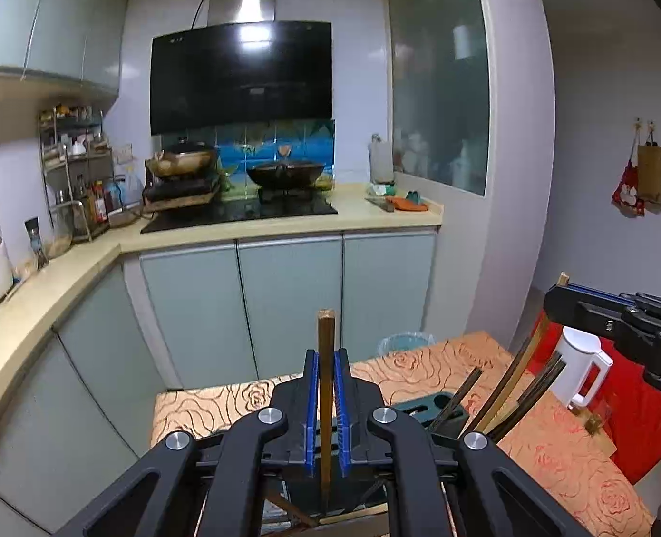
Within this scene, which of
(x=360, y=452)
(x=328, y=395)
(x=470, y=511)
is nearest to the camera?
(x=470, y=511)

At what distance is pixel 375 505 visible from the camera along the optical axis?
0.181 m

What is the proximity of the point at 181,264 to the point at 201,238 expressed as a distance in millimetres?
121

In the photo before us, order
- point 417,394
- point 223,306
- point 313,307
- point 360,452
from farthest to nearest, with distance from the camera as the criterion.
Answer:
point 313,307 > point 223,306 > point 417,394 > point 360,452

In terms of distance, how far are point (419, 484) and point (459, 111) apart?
1.090m

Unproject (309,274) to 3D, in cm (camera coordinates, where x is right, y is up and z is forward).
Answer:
(-7.5, -2.2, 104.5)

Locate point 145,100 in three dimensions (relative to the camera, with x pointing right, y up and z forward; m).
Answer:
(-0.909, 0.863, 1.073)

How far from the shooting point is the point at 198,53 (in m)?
0.962

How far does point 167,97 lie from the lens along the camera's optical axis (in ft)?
3.322

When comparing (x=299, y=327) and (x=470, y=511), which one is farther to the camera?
(x=299, y=327)

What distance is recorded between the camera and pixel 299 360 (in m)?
1.198

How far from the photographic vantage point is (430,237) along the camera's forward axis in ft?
3.587

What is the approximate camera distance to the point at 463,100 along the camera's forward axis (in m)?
0.807

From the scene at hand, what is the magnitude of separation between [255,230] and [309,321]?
41.5cm

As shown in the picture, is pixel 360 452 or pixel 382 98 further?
pixel 382 98

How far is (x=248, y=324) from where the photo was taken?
3.521 ft

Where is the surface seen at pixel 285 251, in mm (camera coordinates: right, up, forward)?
(-154, 57, 992)

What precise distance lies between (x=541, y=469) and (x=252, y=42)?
5.376 feet

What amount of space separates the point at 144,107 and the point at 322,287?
4.140ft

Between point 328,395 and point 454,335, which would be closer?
point 328,395

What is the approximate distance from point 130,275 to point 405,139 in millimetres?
1327

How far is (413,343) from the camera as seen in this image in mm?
1203

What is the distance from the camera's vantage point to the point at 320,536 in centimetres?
16.9
